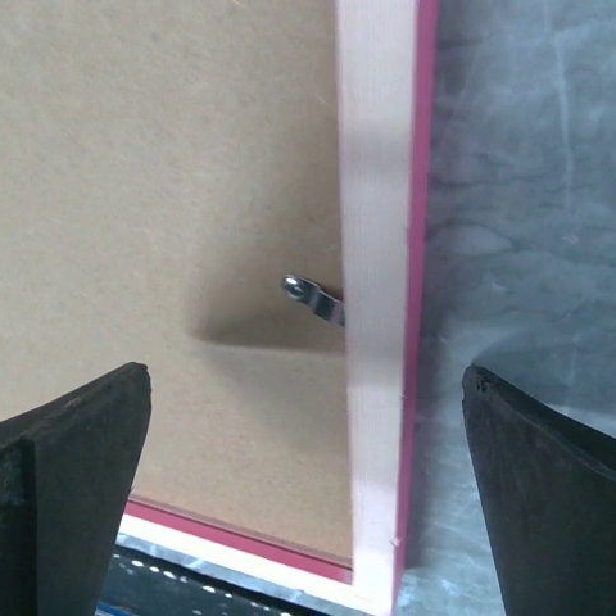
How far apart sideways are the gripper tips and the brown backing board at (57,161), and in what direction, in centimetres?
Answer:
left by 6.8
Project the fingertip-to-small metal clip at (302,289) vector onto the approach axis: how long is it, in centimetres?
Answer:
1.5
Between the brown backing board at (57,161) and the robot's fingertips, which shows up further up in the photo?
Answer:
the brown backing board at (57,161)
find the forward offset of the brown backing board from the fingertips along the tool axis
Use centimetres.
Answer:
4.6
